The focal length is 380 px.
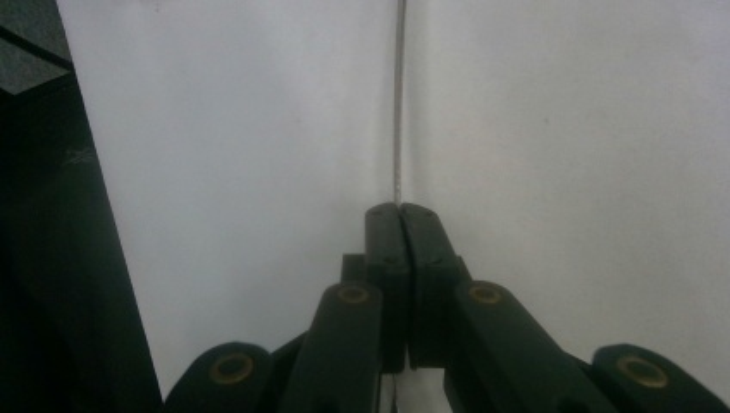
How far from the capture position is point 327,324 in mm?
62

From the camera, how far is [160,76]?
129 millimetres

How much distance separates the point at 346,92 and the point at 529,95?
0.193 feet

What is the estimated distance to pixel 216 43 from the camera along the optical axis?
0.423 ft

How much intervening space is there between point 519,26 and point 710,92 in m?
0.061

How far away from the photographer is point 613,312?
0.111 meters

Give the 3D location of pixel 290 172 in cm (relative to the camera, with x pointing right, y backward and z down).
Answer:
(-2.4, -12.2, -1.1)

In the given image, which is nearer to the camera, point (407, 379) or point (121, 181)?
point (407, 379)

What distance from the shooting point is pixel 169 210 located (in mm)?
124

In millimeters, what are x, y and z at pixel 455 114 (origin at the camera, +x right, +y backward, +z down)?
(29, -120, -30)

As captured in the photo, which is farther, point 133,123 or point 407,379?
point 133,123

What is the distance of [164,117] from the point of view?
128 mm

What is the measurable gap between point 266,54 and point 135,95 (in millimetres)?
48

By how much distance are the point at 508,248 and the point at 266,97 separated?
0.304 feet

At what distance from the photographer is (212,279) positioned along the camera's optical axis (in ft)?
0.395

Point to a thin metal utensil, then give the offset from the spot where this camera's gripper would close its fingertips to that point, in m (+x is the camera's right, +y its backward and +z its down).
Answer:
(396, 104), offset (0.002, -0.010, -0.040)

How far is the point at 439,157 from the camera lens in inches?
4.69

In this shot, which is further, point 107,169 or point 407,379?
point 107,169
